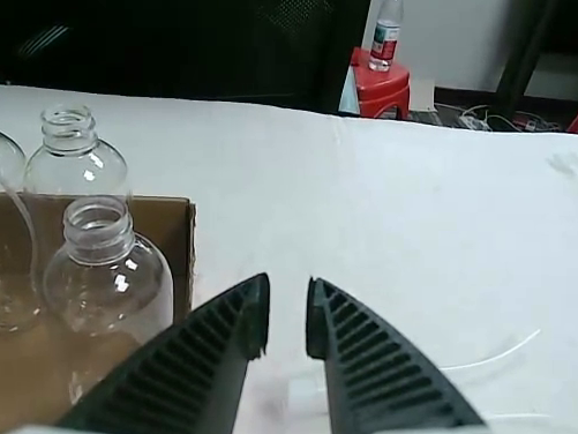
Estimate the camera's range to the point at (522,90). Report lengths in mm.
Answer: Approx. 2194 mm.
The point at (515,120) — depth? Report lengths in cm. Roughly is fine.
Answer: Approx. 227 cm.
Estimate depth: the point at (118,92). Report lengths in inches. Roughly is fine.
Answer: Approx. 25 in.
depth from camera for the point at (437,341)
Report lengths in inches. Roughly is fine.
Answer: Approx. 11 in.
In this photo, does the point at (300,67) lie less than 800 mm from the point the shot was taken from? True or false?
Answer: True.
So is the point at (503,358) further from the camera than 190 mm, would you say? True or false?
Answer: True.
